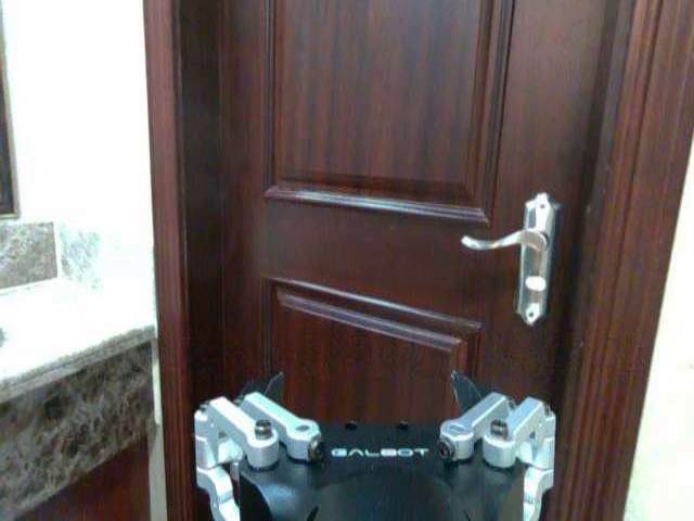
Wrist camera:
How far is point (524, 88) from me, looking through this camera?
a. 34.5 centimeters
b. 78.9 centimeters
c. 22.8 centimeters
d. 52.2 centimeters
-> d
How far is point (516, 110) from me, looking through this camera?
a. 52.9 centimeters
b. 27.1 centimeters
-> a
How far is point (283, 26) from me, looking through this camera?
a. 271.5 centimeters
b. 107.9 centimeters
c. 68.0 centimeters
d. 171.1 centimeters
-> c
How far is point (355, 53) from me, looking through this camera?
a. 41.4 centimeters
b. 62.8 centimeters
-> b
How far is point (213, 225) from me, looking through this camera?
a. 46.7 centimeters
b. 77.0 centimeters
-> b
